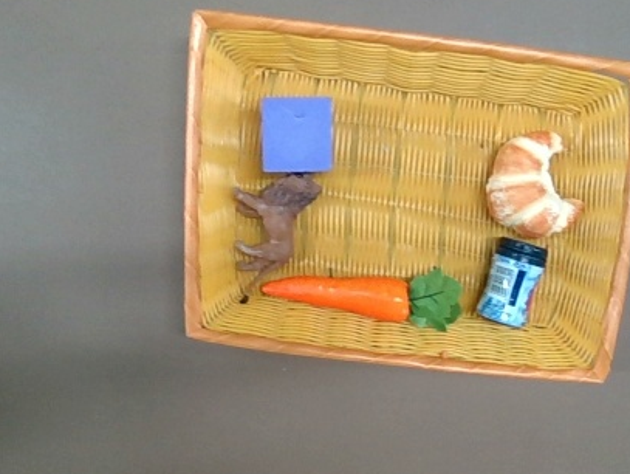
range to the yellow tray at x=407, y=70	53.1 centimeters
the point at x=195, y=34 → the point at x=208, y=287 length	21.2 centimeters
distance from camera to the point at x=426, y=113	56.1 centimeters
depth at the point at x=330, y=350	52.3 centimeters
front-most of the point at x=56, y=380, the point at x=195, y=34	the point at x=195, y=34
depth at the point at x=618, y=127	51.0 centimeters
viewer distance to the point at x=406, y=267	57.5 centimeters
